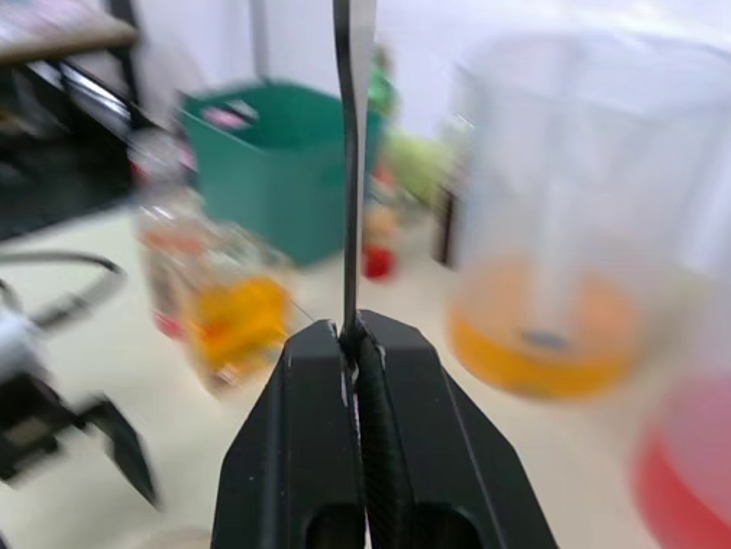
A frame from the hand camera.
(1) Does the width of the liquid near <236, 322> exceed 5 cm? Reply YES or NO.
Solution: YES.
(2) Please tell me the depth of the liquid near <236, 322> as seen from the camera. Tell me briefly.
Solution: That's 48.1 cm.
